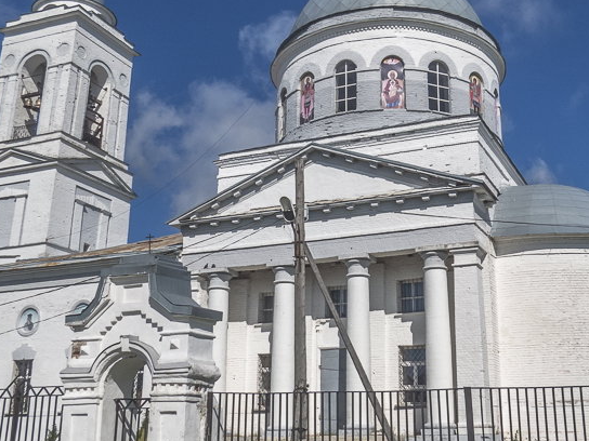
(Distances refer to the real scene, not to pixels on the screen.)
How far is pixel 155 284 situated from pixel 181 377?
1310 millimetres

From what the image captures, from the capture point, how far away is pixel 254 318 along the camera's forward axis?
75.1 feet

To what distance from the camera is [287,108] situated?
91.5ft

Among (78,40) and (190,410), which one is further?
(78,40)

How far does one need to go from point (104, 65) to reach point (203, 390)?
23.7 m

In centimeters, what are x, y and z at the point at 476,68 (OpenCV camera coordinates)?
(605, -505, 2676)

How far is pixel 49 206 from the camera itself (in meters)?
29.3

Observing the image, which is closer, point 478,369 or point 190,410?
point 190,410

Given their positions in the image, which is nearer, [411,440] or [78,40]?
[411,440]

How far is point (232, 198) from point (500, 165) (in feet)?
26.8

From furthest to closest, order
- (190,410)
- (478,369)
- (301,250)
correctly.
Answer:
1. (478,369)
2. (301,250)
3. (190,410)

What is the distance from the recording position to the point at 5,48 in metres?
32.2

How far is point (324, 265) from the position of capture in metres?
21.8

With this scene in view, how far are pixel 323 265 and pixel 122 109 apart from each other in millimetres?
14951

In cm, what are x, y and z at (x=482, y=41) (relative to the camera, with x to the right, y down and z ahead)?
(635, -606, 2720)

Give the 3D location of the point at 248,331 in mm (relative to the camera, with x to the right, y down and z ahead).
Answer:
(-1230, 3005, 22771)

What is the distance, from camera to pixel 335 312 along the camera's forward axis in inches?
554

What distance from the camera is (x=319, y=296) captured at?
73.4 ft

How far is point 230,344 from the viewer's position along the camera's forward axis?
22602 mm

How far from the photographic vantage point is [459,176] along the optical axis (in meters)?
19.8

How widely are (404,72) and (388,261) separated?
7.21m

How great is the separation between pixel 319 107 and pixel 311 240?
6.37m

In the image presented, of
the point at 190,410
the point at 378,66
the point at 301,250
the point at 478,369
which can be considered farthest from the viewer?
the point at 378,66
